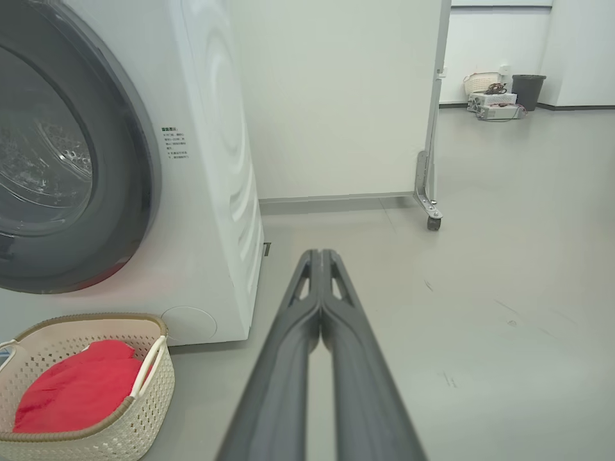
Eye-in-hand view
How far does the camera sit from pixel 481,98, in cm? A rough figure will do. Somewhere near 263 cm.
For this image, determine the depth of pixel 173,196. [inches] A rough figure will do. It's about 18 in away.
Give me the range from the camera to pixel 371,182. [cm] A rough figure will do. Somewhere near 112 cm.
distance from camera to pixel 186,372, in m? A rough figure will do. About 0.60 m from the camera.
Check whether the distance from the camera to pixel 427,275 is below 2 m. Yes.
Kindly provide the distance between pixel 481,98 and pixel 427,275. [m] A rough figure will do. Looks like 2.45 m.
